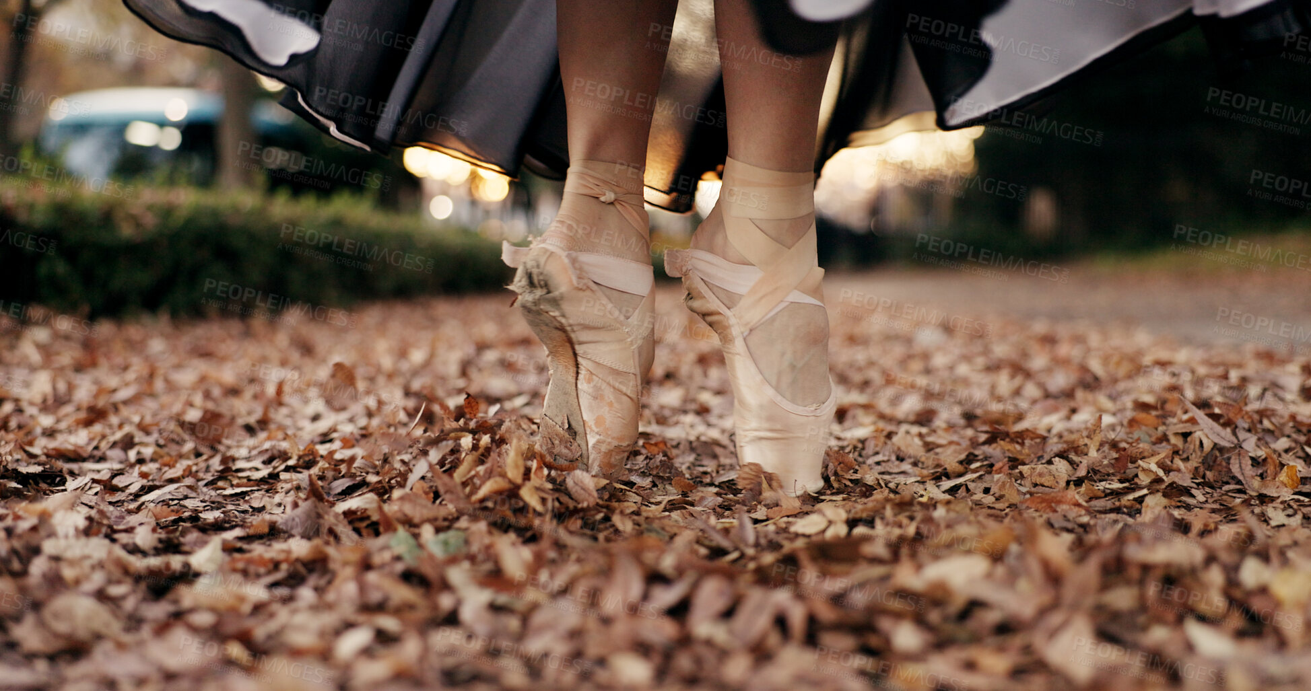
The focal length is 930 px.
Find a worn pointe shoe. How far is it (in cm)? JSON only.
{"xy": [757, 308], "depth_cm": 69.3}
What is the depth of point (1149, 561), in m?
0.484
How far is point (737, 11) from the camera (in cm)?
64.9
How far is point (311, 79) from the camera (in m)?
0.834
